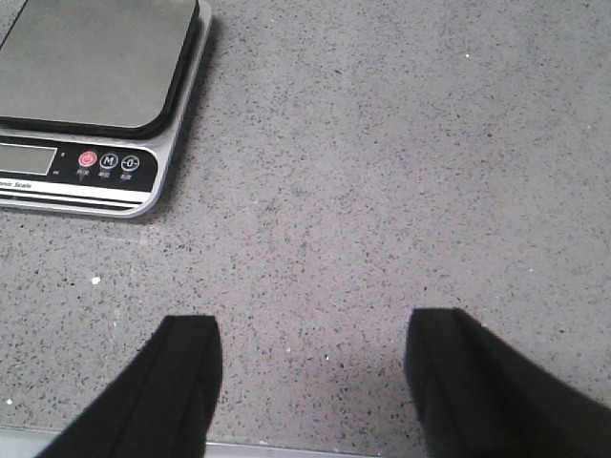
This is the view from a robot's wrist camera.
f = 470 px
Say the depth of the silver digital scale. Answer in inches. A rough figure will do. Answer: About 13 inches from the camera.
